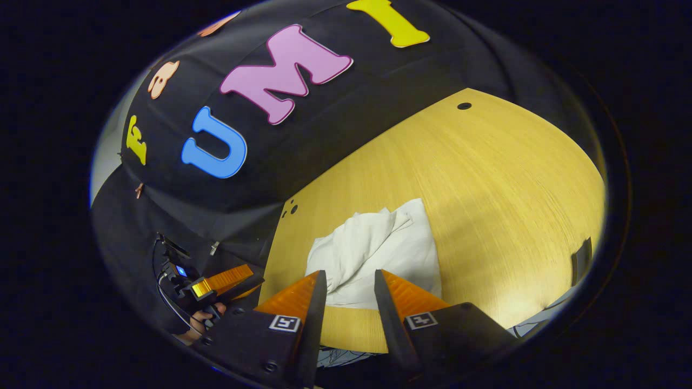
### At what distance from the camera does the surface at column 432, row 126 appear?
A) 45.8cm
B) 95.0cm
A

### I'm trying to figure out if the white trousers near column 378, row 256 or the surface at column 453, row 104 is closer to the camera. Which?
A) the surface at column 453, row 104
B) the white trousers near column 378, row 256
B

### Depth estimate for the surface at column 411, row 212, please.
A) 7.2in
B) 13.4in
B

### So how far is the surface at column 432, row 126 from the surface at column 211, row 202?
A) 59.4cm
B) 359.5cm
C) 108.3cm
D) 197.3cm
C

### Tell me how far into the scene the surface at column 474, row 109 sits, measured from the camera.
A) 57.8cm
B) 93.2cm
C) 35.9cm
C

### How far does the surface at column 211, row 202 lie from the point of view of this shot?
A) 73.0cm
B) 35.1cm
A

